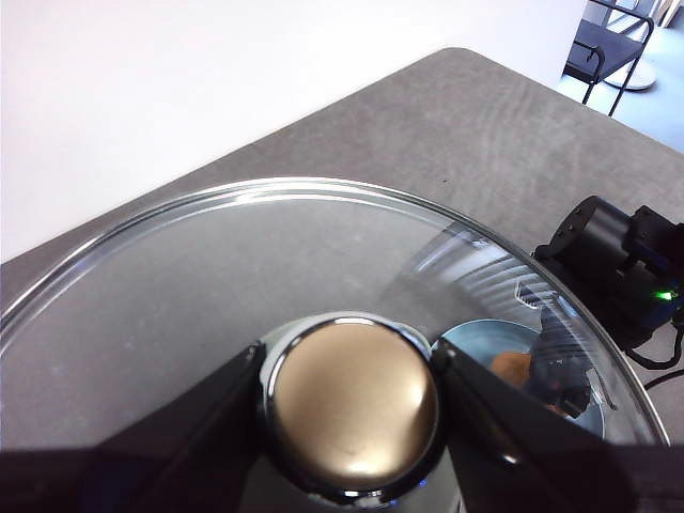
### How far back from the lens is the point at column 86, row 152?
approx. 66.0 cm

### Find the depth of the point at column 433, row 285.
approx. 22.8 cm

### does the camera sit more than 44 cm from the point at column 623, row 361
no

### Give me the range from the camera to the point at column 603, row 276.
approx. 38.2 cm

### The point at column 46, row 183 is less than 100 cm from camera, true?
yes

